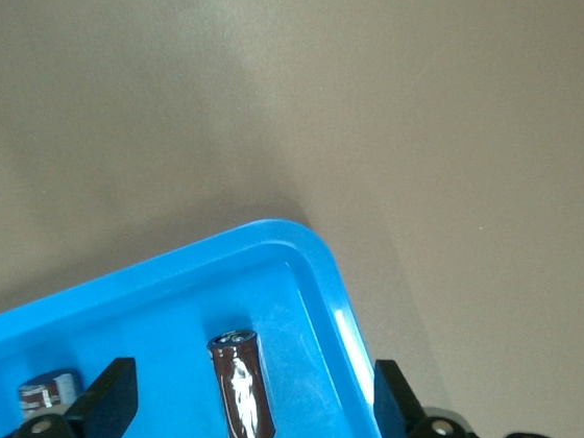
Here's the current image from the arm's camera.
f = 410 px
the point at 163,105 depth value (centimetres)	24.7
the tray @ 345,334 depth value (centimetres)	22.2
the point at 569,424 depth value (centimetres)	26.2
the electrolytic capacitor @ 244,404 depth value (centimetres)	21.8
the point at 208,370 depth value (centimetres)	24.6
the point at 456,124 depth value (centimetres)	25.9
